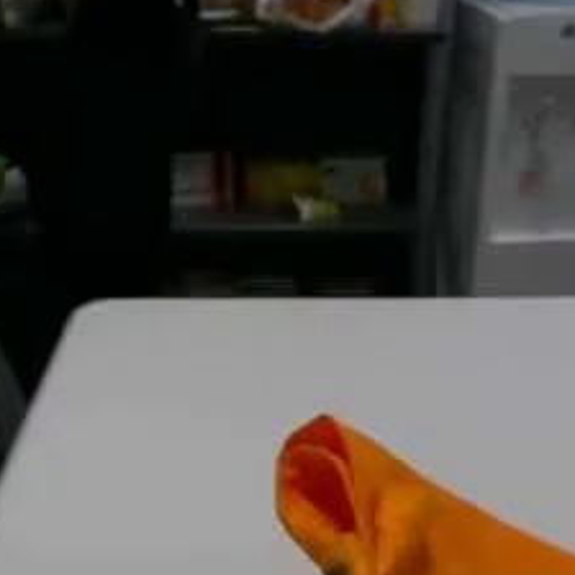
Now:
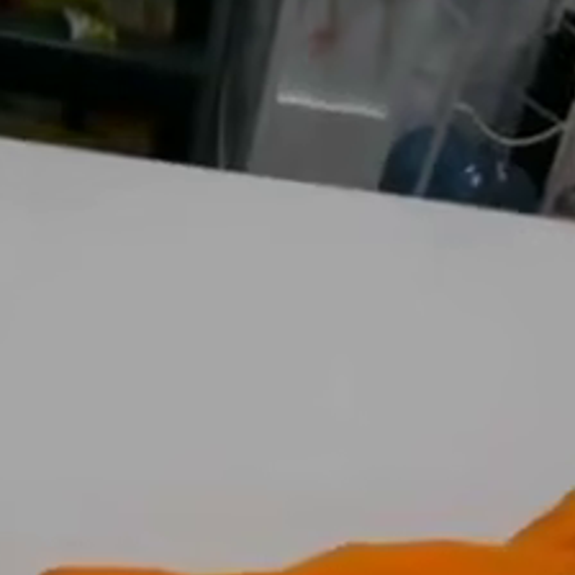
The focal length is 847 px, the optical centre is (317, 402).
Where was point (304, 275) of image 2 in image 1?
[561, 377]
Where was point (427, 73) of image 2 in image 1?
out of view
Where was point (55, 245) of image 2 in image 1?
[342, 377]
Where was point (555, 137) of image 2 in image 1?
out of view
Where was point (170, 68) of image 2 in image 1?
[389, 229]
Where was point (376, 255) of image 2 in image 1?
out of view
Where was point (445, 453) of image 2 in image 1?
out of view
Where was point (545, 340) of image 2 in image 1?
out of view
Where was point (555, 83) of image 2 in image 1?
out of view
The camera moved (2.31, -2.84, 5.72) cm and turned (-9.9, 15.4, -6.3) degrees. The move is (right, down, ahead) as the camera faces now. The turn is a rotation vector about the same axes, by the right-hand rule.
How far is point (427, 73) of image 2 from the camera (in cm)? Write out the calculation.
In image 1: out of view, so can't triangulate
Depth by eye ≈ 189.0 cm
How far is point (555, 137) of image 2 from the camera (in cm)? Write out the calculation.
In image 1: out of view, so can't triangulate
Depth by eye ≈ 190.4 cm
